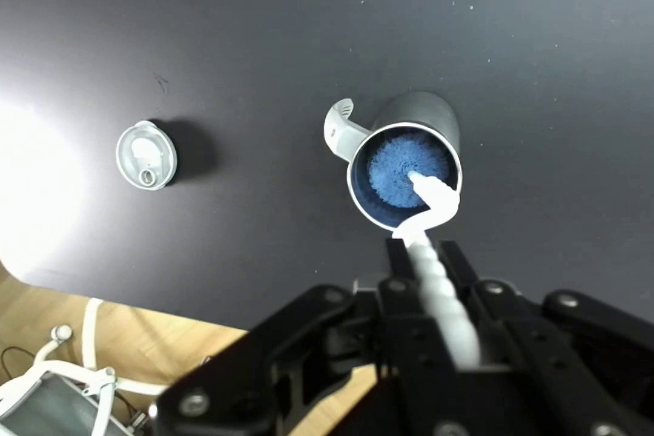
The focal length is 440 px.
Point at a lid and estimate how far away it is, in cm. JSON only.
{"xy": [147, 159], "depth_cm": 61.5}
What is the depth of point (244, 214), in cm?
63.1
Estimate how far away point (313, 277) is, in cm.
64.3
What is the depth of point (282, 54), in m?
0.545
